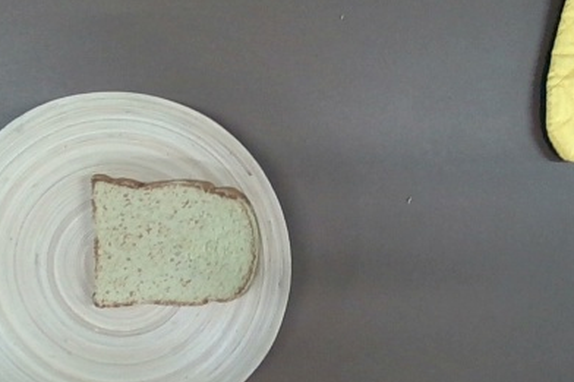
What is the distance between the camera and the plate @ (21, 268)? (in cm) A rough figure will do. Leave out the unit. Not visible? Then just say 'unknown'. 50
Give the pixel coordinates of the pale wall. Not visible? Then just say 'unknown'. unknown
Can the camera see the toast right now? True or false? true
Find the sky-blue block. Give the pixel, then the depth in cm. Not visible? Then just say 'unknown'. unknown
